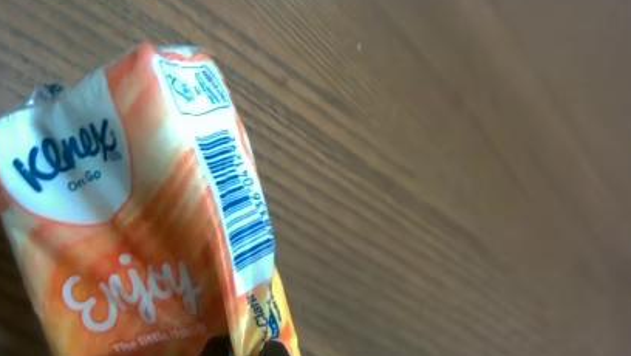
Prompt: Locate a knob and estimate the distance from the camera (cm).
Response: The camera can't see the knob from here.

Prompt: Where in the image do you see the orange Kleenex tissue pack, and how far from the camera (in cm)?
Response: <133, 254>, 9cm

